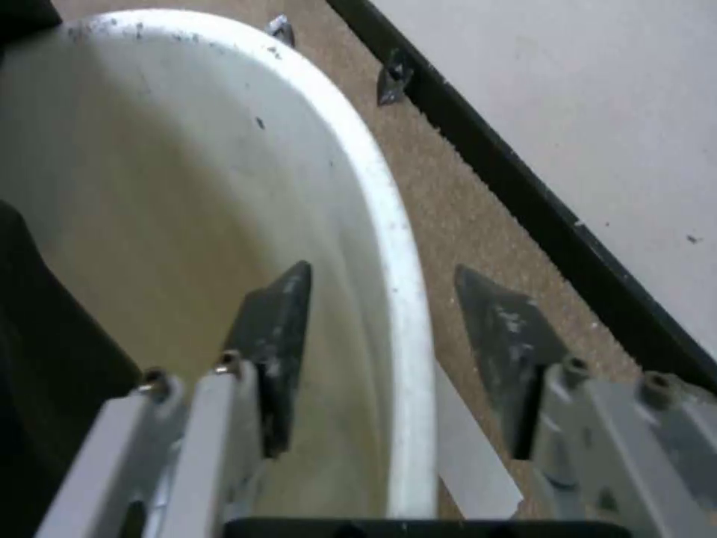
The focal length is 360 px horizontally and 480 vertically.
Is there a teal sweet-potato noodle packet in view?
no
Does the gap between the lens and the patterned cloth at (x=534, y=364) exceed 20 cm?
not in the image
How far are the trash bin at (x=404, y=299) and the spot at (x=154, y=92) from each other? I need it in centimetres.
15.2
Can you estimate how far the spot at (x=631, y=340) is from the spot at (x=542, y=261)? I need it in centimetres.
9.8
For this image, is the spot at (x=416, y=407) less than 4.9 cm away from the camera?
no
